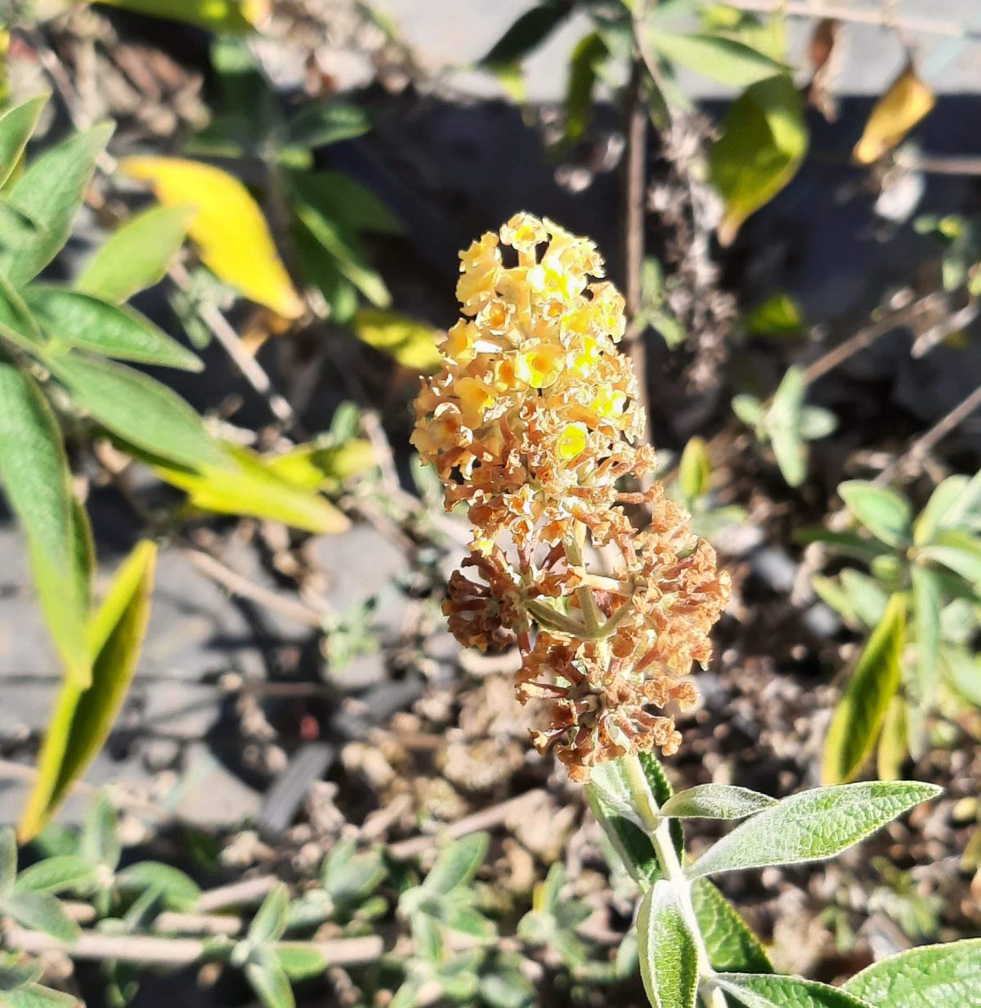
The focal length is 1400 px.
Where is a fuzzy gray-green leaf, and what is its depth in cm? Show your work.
Position in the image: (813, 826)
Edge pixels: (687, 870), (933, 786)
Apparent span = √((933 − 687)² + (870 − 786)²) = 260 px
True span ≈ 4.5 cm
Depth = focal length × true span ÷ apparent span = 1400 × 4.5 ÷ 260 = 24.2 cm
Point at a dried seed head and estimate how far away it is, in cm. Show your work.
Position in the image: (562, 492)
Edge pixels: (501, 230), (622, 754)
Apparent span = √((622 − 501)² + (754 − 230)²) = 538 px
True span ≈ 9.4 cm
Depth = focal length × true span ÷ apparent span = 1400 × 9.4 ÷ 538 = 24.5 cm
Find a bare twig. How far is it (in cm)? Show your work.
Position in the image: (635, 226)
Edge pixels: (635, 63), (647, 441)
Apparent span = √((647 − 635)² + (441 − 63)²) = 378 px
True span ≈ 10.5 cm
Depth = focal length × true span ÷ apparent span = 1400 × 10.5 ÷ 378 = 38.9 cm
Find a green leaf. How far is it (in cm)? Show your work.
Position in the image: (103, 692)
Edge pixels: (30, 837), (154, 546)
Apparent span = √((154 − 30)² + (837 − 546)²) = 316 px
True span ≈ 7.8 cm
Depth = focal length × true span ÷ apparent span = 1400 × 7.8 ÷ 316 = 34.6 cm
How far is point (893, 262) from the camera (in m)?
0.47
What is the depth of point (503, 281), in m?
0.24
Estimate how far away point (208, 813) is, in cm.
45.3
